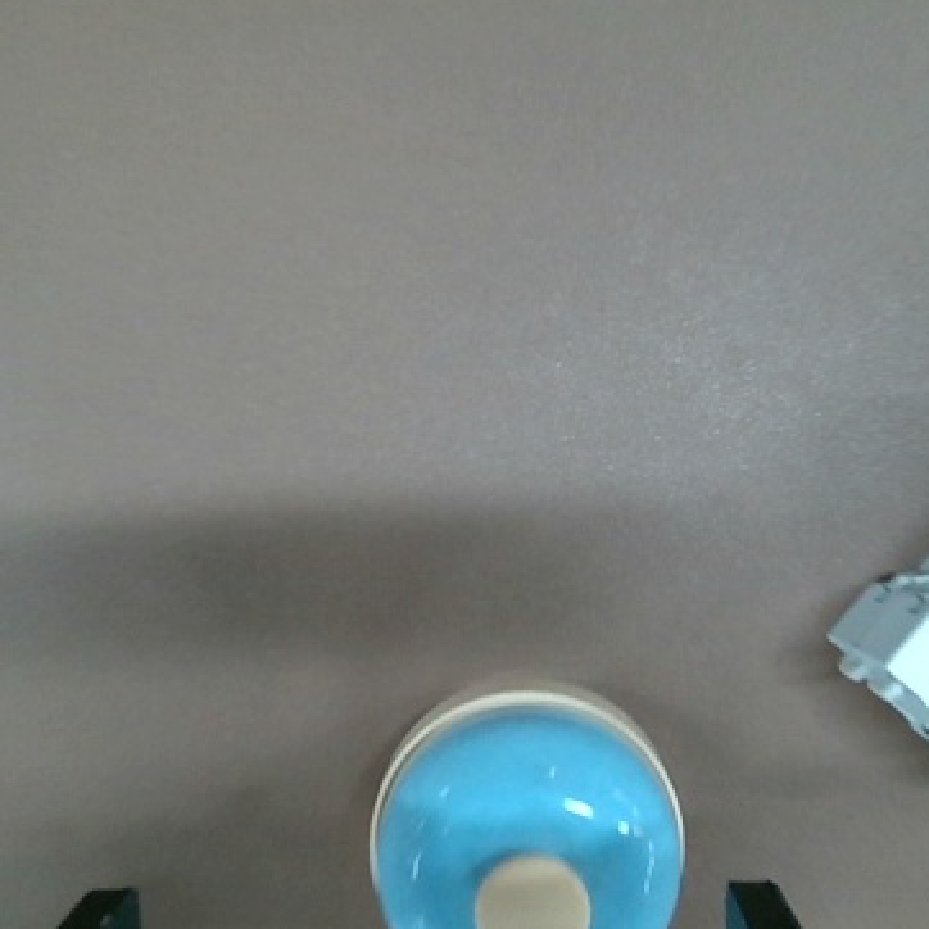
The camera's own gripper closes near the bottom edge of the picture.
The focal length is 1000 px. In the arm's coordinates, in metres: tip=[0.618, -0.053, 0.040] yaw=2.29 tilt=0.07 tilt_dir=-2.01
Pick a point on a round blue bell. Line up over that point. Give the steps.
Round blue bell: at (524, 886)
Spot straight below the gripper: (438, 879)
Error right in the image ≈ 0.015 m
Error up in the image ≈ 0.000 m
Image right, in the arm's axes = (cos(yaw), sin(yaw)) = (cos(2.29), sin(2.29)) = (-0.659, 0.752)
Image up, in the arm's axes = (-sin(yaw), cos(yaw)) = (-0.752, -0.659)
Move = error right × image right + error up × image up = 0.015 × (-0.659, 0.752) + 0.000 × (-0.752, -0.659) = (-0.010, 0.011) m
Goal = tip + move = (0.618, -0.053) + (-0.010, 0.011) = (0.608, -0.042) m
Distance to move = √((-0.010)² + 0.011²) = 0.015 m
Lined up before the move (within 0.02 m)? 0.015 < 0.02, so yes
